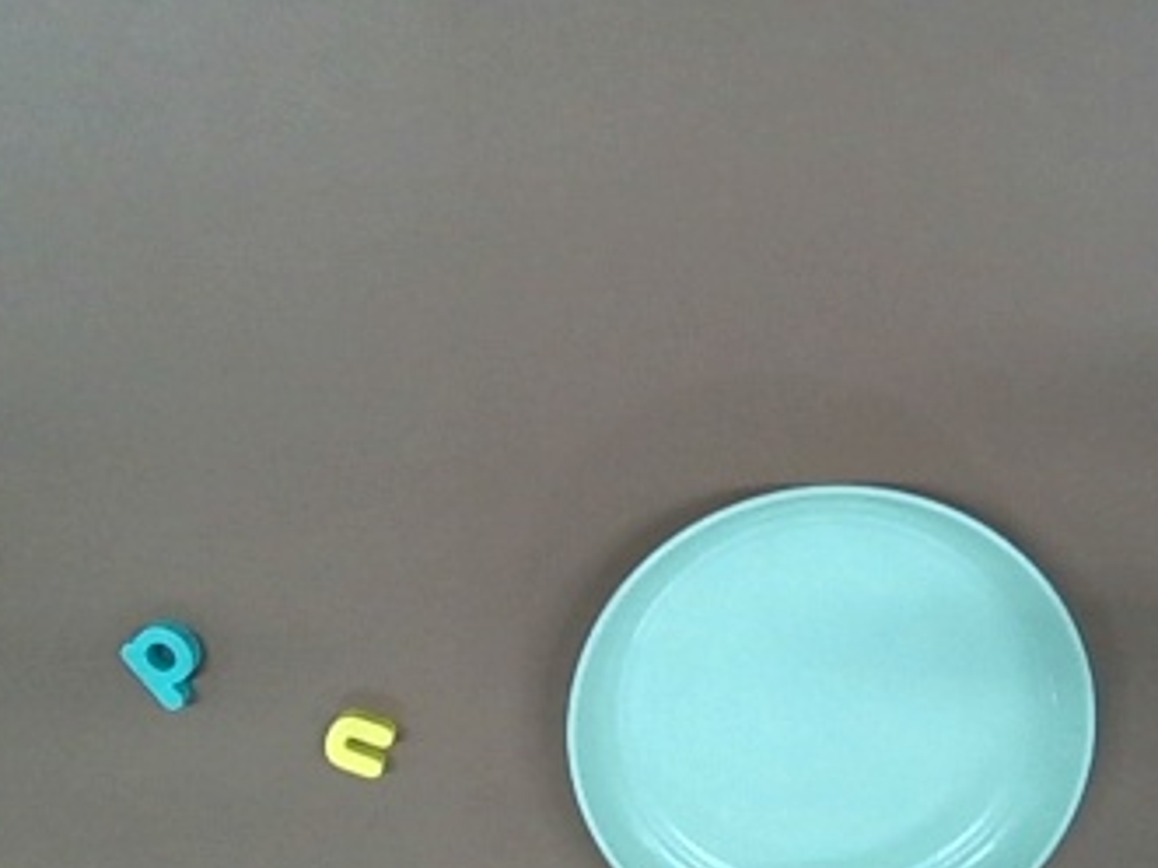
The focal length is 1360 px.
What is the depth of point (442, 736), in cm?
53.3
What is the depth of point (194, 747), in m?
0.533
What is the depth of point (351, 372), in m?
0.490
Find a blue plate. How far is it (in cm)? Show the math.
Location: (837, 691)
Opposite edges: (568, 726), (1093, 726)
Span in the image = 1093 - 568 = 525 px
Physical span ≈ 19.7 cm
Depth = focal length · physical span / span in the image = 1360 · 19.7 / 525 = 51.0 cm
